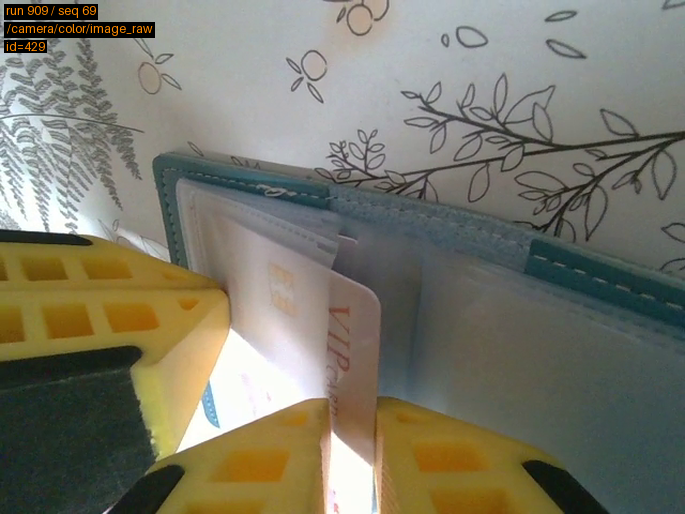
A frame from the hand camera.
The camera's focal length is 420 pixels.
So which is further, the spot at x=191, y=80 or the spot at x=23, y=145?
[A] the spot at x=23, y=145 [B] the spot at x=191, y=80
[A]
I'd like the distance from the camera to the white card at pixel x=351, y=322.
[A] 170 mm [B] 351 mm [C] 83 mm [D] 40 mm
[C]
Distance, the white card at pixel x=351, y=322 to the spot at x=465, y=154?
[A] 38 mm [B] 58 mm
[A]
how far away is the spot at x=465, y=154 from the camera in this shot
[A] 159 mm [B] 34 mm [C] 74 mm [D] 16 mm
[C]
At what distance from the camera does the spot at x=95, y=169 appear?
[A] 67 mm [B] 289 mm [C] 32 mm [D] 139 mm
[D]
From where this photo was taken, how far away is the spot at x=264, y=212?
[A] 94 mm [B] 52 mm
[A]
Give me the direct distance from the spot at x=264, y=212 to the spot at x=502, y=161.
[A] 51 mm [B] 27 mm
[A]
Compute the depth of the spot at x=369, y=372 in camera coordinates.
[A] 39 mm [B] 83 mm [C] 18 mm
[B]
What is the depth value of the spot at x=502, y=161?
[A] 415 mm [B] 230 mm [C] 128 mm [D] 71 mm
[D]
